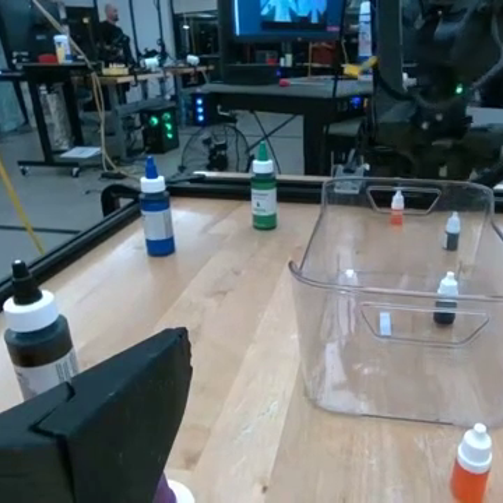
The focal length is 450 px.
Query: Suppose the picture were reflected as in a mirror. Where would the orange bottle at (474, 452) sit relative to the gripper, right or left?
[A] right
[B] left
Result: B
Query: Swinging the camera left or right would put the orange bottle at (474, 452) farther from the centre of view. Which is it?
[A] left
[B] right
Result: A
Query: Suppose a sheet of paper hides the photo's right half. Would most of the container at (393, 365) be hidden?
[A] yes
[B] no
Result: A
